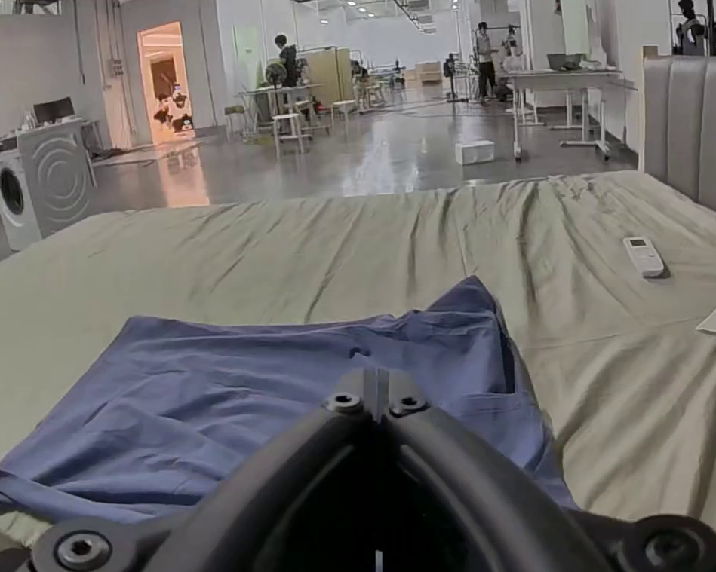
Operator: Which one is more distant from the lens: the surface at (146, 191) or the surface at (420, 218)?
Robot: The surface at (146, 191).
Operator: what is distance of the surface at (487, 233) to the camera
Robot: 0.873 m.
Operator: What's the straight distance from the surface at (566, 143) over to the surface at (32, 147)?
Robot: 4.369 m.
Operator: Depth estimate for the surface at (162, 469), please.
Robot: 0.408 m.
